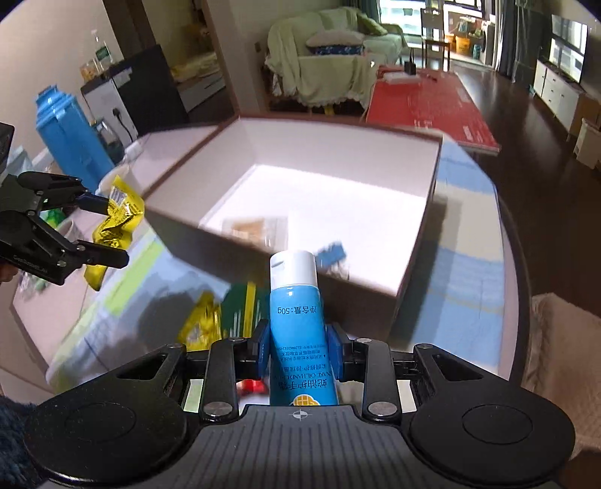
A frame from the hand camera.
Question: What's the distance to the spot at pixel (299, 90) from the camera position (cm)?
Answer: 166.7 cm.

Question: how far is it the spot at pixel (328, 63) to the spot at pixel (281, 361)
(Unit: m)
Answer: 2.021 m.

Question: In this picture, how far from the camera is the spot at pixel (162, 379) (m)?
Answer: 0.066 m.

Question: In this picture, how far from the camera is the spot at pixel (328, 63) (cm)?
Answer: 155.8 cm.

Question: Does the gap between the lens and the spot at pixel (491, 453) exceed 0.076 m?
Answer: Nope.

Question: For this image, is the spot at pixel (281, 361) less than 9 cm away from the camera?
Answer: Nope.

